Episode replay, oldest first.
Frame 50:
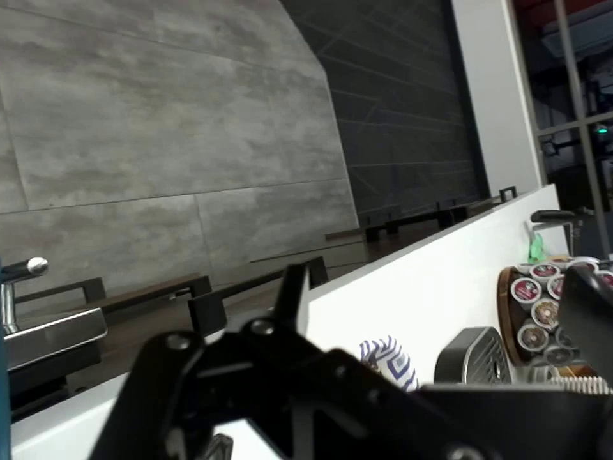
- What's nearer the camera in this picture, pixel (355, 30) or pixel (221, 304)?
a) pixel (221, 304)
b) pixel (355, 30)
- a)
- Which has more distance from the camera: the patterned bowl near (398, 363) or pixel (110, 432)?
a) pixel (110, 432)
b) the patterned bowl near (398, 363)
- b)
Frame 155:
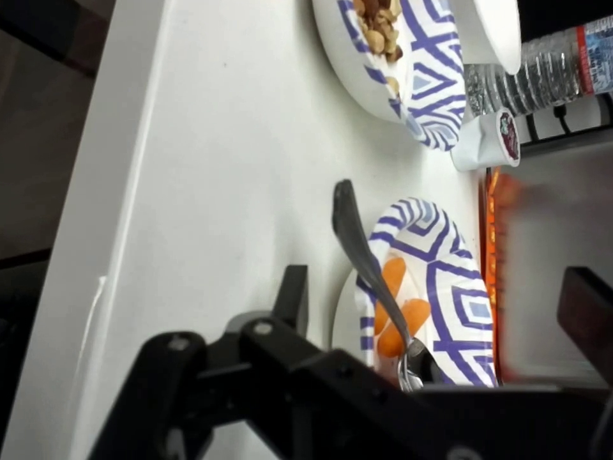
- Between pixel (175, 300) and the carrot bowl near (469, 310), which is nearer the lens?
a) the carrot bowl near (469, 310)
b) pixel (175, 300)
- b)
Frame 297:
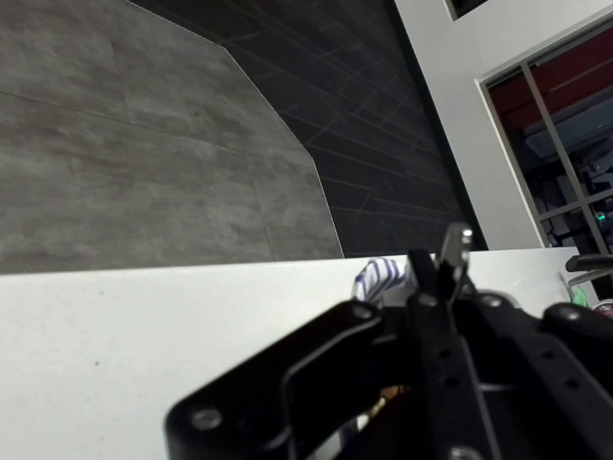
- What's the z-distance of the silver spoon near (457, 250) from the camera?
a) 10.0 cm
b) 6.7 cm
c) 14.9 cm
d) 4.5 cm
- c)
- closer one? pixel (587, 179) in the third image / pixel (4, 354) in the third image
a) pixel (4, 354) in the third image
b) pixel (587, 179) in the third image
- a)
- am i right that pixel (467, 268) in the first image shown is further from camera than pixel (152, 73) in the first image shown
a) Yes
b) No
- b)
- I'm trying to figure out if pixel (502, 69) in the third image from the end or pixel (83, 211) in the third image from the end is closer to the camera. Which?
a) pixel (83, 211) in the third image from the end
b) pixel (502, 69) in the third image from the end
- a)
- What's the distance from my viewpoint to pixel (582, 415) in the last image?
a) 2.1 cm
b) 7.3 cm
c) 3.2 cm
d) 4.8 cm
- b)
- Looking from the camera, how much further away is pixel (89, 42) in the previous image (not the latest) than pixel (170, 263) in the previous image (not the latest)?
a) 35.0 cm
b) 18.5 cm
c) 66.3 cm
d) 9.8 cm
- d)
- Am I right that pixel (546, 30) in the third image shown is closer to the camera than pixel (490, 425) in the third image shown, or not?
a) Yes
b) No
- b)
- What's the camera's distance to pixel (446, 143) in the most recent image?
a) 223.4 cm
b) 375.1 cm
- b)
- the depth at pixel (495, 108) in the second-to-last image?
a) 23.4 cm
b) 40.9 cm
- b)
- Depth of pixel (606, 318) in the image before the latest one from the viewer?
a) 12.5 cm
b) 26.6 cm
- a)
